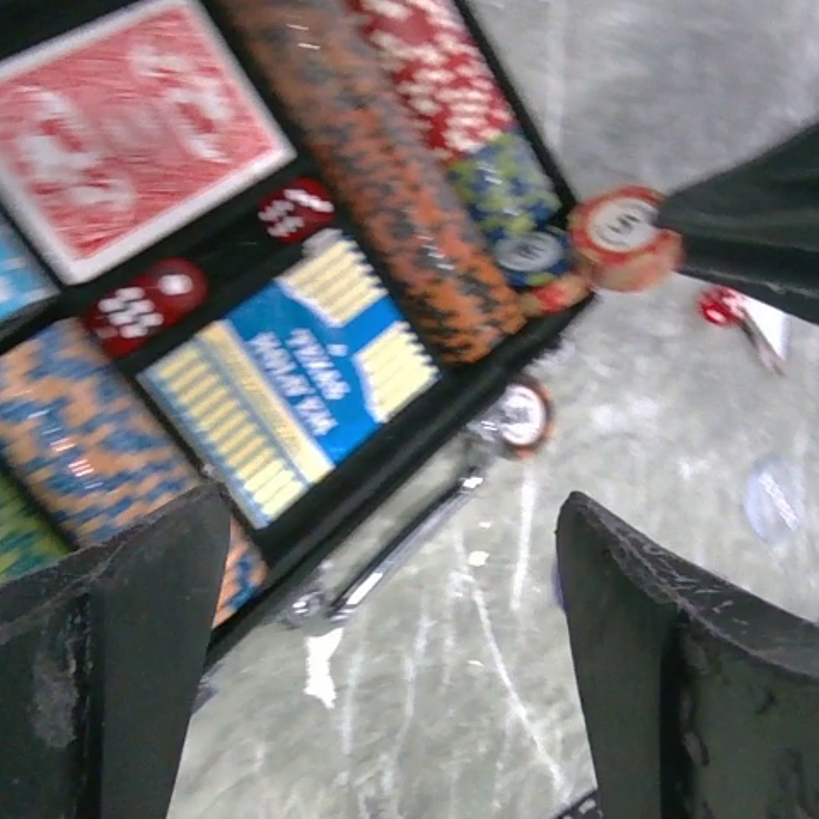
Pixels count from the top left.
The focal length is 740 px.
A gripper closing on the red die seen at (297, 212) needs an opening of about 1 inch.
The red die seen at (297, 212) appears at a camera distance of 11 inches.
